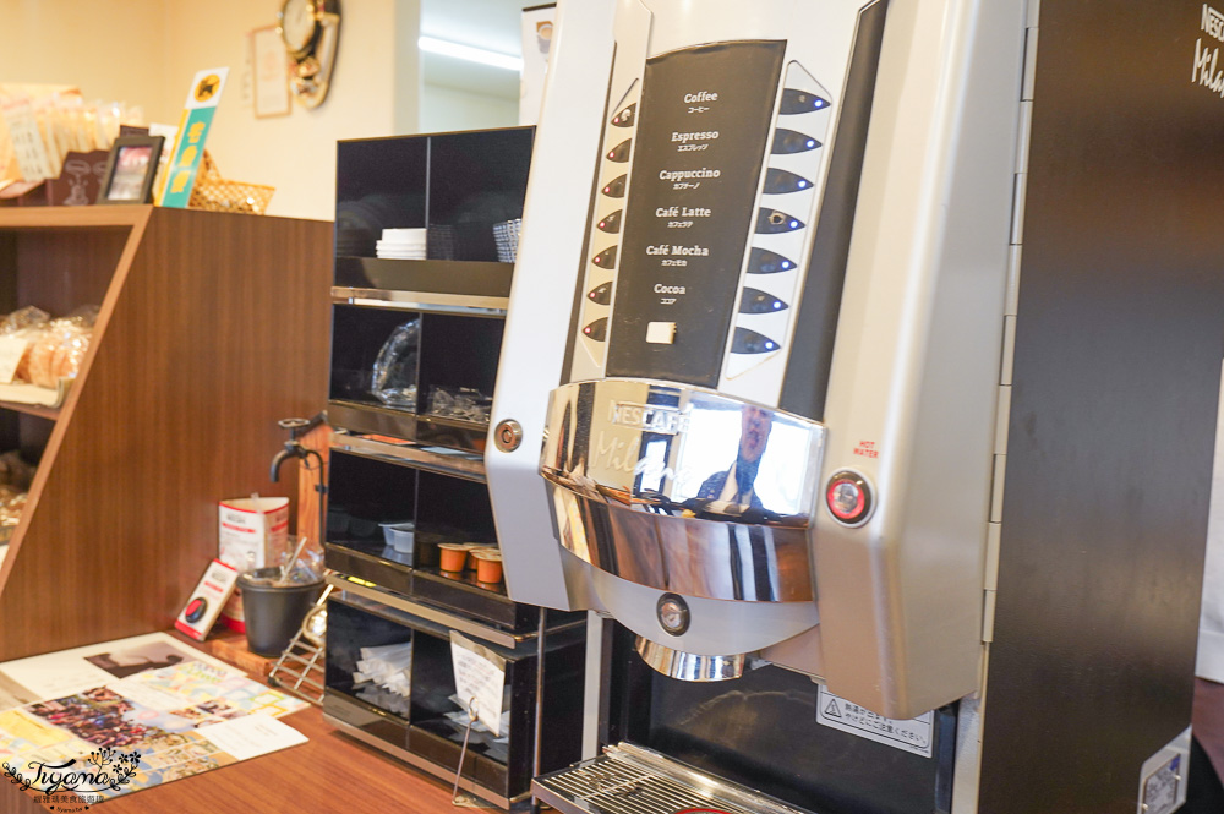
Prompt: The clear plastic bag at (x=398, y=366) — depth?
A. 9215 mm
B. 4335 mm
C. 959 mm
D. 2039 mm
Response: D. 2039 mm

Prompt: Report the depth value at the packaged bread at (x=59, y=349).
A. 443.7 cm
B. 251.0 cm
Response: B. 251.0 cm

